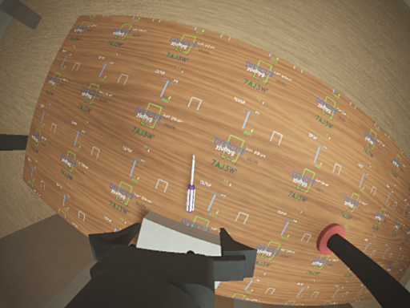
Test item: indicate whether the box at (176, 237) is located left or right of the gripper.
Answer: Should be left.
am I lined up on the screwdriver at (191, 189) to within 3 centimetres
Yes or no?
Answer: yes
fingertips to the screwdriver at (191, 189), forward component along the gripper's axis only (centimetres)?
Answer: About 20.5 centimetres, forward only.
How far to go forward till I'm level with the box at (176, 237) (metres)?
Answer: About 0.174 metres along the axis.
